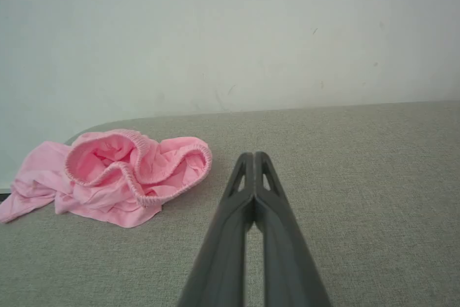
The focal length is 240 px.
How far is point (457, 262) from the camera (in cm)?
21.0
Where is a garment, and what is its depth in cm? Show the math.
Position in the image: (117, 177)
Edge pixels: (102, 221), (106, 131)
Span in the image = √((106 − 102)² + (221 − 131)²) = 90 px
True span ≈ 10.1 cm
Depth = focal length × true span ÷ span in the image = 240 × 10.1 ÷ 90 = 26.9 cm
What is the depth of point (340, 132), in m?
0.387
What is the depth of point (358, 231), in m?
0.237
